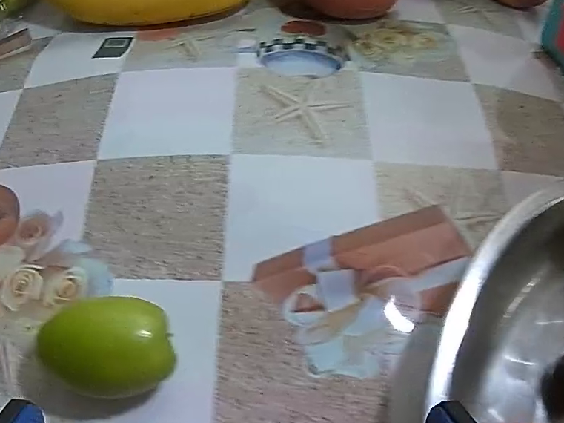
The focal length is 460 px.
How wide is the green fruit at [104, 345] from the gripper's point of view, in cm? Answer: The green fruit at [104, 345]: about 3.6 cm.
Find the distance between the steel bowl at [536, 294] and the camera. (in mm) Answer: Close to 166 mm.
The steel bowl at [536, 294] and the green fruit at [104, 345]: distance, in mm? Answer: It comes to 177 mm.
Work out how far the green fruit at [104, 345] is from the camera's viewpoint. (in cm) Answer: Estimated at 14.8 cm.
